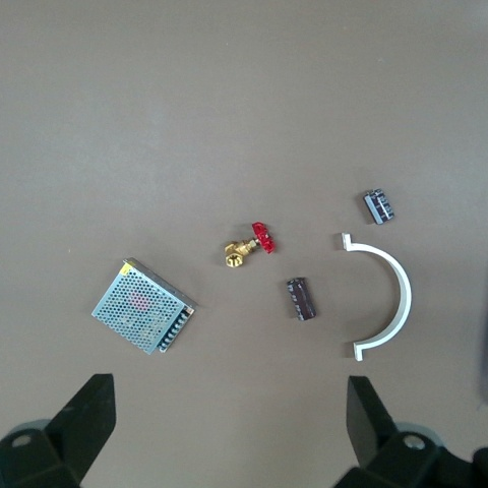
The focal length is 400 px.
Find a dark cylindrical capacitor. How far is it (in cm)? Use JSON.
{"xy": [296, 285], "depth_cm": 60.1}
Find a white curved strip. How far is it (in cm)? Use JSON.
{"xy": [381, 338], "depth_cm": 60.2}
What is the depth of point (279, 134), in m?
0.60
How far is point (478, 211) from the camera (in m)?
0.60
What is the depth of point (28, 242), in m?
0.63
